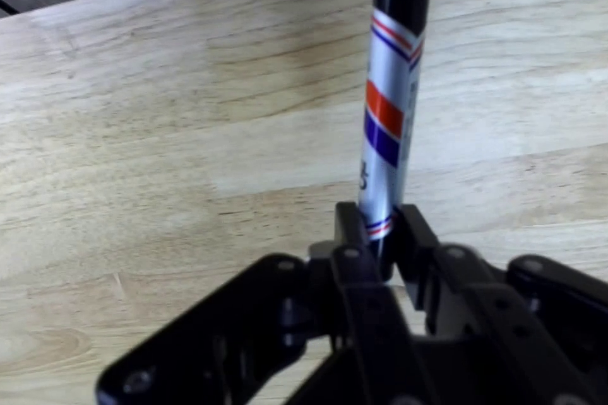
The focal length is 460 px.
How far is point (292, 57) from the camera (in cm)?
26.3
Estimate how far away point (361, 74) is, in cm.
26.3
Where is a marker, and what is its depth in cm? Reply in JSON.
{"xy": [382, 185], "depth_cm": 15.1}
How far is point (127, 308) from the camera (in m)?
0.373
